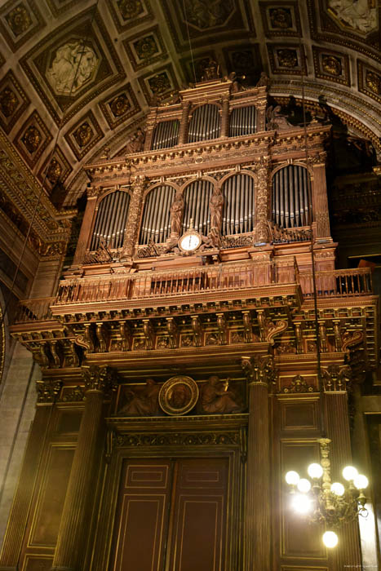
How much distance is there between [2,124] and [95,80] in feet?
11.6

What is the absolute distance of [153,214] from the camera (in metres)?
14.0

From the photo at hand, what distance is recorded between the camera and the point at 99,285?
12094 mm

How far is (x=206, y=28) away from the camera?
16.6 m

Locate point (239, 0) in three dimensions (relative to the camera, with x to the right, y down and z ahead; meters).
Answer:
(1.35, -7.85, 15.70)

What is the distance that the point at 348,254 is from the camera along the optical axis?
1374 centimetres

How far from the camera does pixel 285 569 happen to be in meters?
9.52

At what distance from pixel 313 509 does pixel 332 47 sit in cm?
1286

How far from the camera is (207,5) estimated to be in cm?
1600

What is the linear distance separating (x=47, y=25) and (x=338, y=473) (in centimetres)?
1284

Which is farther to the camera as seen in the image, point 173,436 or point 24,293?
point 24,293

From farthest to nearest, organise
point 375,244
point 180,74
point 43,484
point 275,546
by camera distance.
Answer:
point 180,74 > point 375,244 > point 43,484 > point 275,546

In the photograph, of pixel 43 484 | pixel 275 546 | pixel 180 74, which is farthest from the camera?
pixel 180 74

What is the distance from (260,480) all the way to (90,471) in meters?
3.26

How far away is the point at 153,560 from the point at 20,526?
9.18ft

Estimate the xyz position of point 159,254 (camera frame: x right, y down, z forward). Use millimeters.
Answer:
(-714, -724, 13141)

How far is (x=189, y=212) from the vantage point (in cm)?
1362

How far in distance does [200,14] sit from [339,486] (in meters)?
13.7

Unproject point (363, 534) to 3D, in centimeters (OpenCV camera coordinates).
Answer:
(312, 449, 1028)

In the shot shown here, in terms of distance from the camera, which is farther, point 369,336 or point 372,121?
point 372,121

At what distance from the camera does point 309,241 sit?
12273mm

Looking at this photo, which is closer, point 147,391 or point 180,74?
point 147,391

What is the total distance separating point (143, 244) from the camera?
13.6 m
